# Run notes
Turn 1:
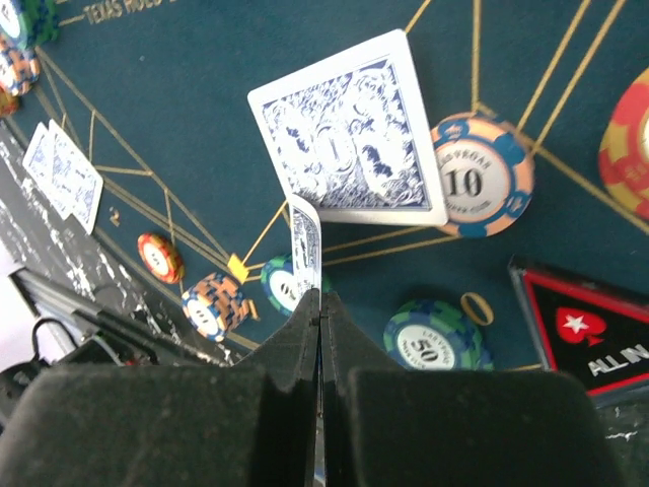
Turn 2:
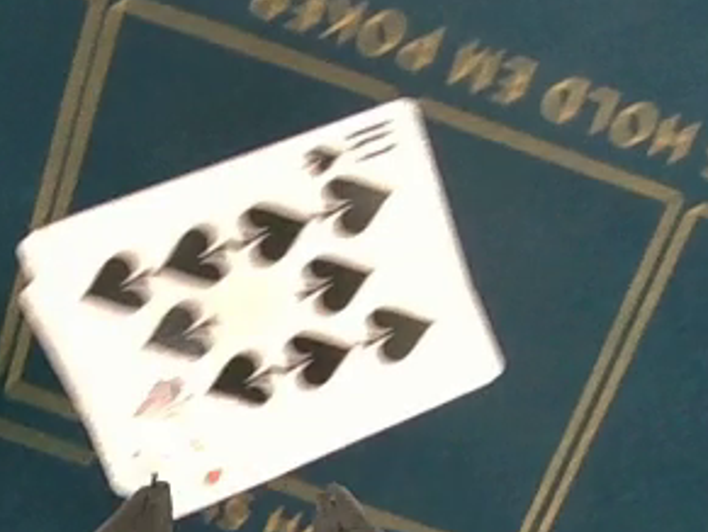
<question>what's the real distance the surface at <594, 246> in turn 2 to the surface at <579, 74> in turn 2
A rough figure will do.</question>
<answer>0.04 m.</answer>
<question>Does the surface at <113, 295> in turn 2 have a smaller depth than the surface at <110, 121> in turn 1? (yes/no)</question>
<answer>Yes.</answer>
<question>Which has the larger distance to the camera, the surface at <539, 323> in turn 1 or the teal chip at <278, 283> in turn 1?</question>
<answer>The teal chip at <278, 283> in turn 1.</answer>
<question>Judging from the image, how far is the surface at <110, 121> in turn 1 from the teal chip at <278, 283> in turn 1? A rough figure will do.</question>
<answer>0.16 m.</answer>
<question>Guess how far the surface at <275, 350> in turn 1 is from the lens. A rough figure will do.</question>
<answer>0.09 m.</answer>
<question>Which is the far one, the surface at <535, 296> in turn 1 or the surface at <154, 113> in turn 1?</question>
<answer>The surface at <154, 113> in turn 1.</answer>
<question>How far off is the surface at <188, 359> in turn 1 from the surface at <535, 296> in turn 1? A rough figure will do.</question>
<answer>0.37 m.</answer>
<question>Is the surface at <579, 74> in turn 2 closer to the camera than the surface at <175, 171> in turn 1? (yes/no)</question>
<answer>Yes.</answer>
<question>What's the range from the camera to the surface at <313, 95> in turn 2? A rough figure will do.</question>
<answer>0.20 m.</answer>
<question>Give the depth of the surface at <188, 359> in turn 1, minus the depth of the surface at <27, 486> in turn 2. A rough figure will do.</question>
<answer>0.20 m.</answer>
